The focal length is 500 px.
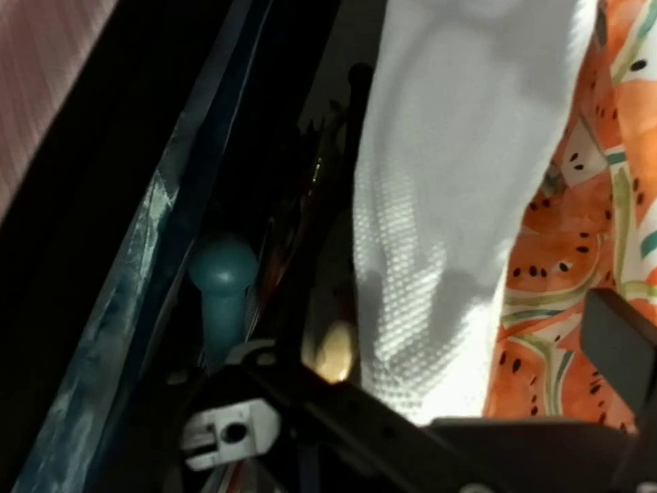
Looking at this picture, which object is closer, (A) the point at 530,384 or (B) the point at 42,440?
(B) the point at 42,440

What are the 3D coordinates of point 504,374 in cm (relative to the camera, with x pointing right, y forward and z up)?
(10.5, 29.4, -7.6)

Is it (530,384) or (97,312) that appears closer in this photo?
(97,312)

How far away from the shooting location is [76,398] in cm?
21.5

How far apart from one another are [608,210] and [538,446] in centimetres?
23.3

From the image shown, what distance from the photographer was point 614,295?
5.61 inches

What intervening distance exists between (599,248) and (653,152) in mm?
120

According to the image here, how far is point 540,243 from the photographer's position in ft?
1.028

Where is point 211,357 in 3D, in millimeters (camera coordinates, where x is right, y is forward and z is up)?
(-57, 246, -54)

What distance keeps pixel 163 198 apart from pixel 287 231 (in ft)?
0.994

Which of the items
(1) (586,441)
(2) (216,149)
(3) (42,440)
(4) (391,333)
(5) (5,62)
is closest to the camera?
(1) (586,441)

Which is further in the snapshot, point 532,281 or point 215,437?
point 532,281

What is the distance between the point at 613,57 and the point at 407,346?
0.136 metres

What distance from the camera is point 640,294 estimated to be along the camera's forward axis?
0.190 metres

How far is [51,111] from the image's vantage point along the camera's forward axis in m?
0.117

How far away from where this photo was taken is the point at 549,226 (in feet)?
1.046

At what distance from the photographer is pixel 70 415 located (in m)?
0.212

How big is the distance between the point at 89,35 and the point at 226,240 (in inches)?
4.08

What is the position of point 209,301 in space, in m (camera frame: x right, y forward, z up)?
(-0.052, 0.222, -0.024)

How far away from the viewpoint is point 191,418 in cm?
10.2

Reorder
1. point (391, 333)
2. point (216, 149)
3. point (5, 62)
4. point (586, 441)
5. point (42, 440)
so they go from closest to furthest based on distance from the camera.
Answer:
1. point (586, 441)
2. point (5, 62)
3. point (391, 333)
4. point (42, 440)
5. point (216, 149)

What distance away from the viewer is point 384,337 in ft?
0.545
